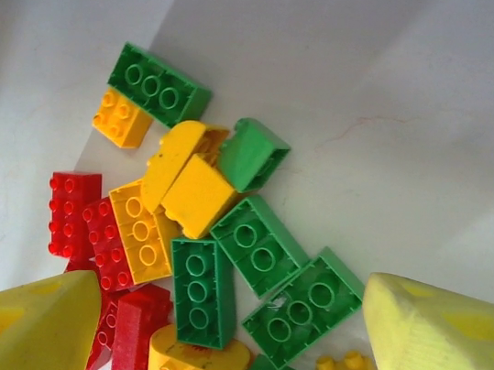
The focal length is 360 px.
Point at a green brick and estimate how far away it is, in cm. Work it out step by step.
Location: (159, 82)
Edge pixels: (116, 64), (201, 116)
Apparent span = √((201 - 116)² + (116 - 64)²) = 100 px
Real span ≈ 6.7 cm
Depth = focal length × real span / apparent span = 360 × 6.7 / 100 = 24.1 cm
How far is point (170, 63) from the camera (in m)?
0.25
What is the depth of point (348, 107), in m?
0.20
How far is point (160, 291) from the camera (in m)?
0.24
